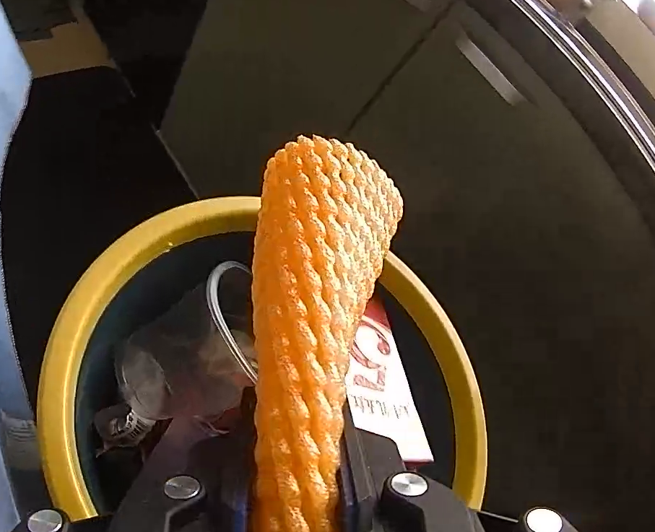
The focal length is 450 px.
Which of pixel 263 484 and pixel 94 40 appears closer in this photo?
pixel 263 484

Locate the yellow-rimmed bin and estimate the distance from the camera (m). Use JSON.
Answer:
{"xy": [61, 369], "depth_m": 0.140}

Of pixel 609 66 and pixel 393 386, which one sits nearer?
pixel 393 386

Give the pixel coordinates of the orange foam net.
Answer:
(314, 338)

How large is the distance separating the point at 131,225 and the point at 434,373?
31.57 inches

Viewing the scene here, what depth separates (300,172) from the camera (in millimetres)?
109

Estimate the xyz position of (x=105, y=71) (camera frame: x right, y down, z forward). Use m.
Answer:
(-0.607, -0.560, 1.052)

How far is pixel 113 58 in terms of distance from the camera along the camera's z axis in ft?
3.429

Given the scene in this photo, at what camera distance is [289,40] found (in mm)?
604

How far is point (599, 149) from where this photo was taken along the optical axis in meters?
0.369

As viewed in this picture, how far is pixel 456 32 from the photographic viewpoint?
1.413ft

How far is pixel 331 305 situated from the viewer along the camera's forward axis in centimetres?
9.5

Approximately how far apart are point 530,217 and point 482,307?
0.135 metres

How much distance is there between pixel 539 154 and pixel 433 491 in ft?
1.423

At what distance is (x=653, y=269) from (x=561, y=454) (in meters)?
0.280

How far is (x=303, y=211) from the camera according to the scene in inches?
4.03

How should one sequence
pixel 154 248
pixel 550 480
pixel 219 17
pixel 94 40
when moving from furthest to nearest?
1. pixel 94 40
2. pixel 219 17
3. pixel 550 480
4. pixel 154 248

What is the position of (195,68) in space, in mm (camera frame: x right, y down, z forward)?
(-253, -398, 796)

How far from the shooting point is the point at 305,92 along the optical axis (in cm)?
62.1
